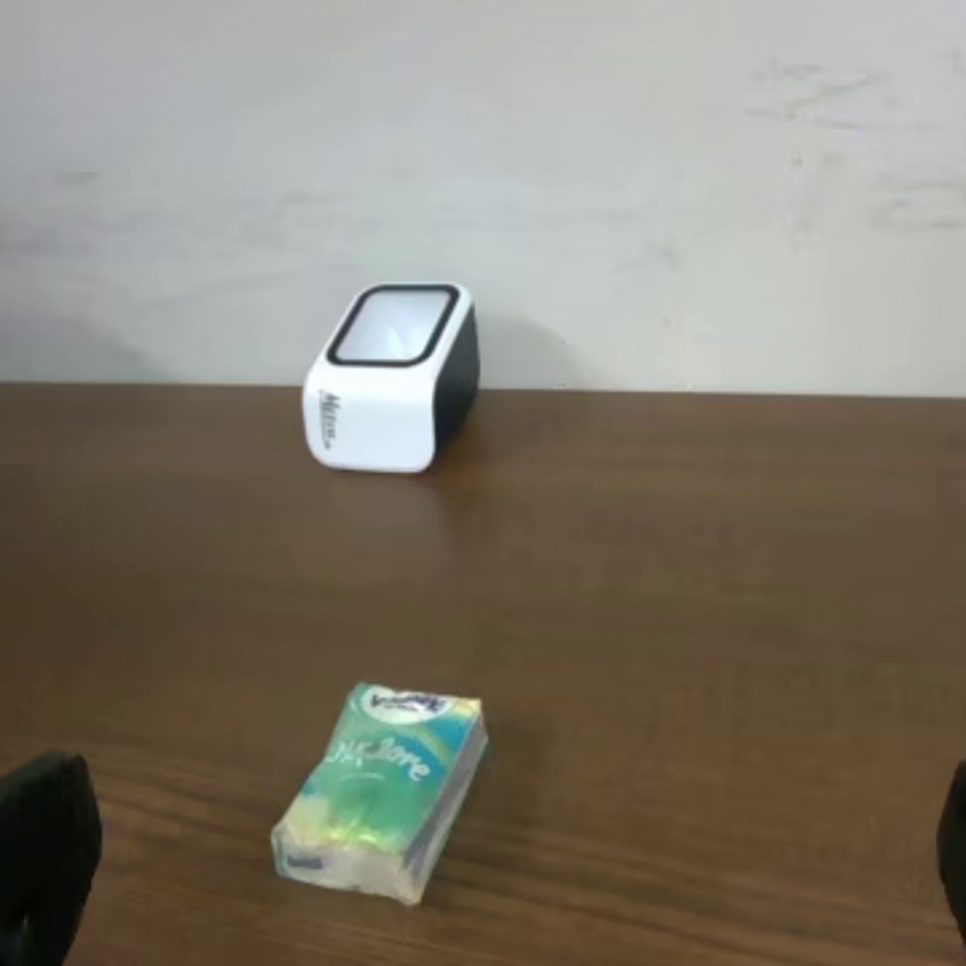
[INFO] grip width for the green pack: 4.9 cm
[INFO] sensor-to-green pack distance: 27.6 cm
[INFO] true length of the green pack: 7.1 cm
